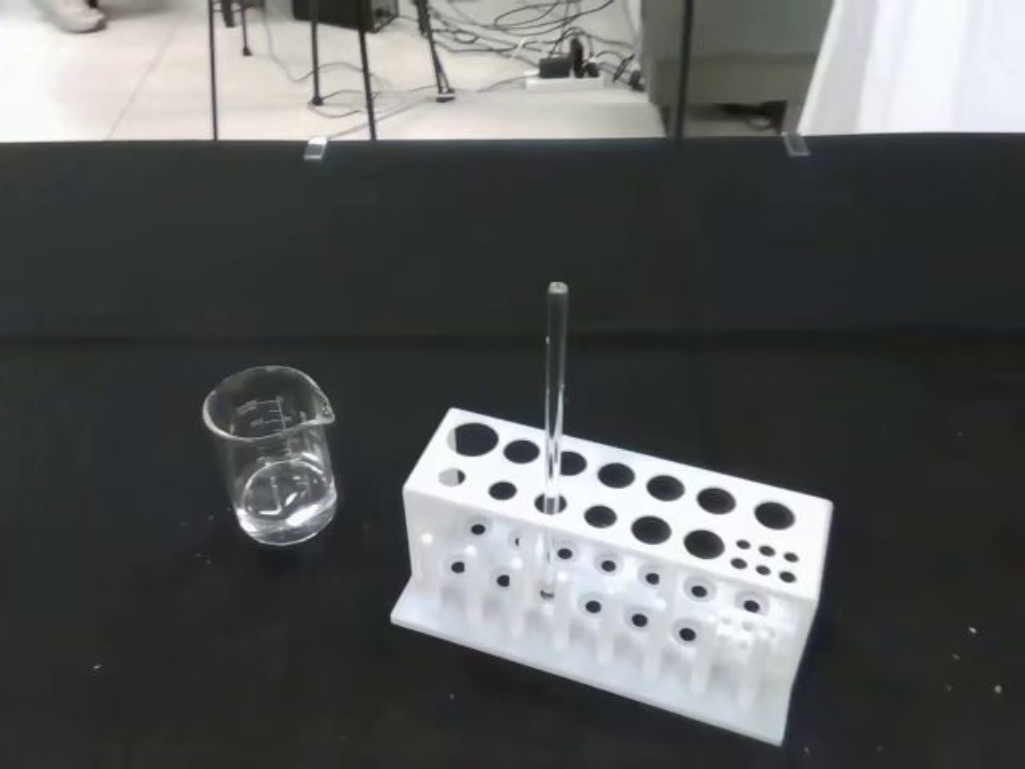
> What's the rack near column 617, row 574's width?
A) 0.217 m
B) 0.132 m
B
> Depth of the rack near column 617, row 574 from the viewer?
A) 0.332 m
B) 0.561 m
B
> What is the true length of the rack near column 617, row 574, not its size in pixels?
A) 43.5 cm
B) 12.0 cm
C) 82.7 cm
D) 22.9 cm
D
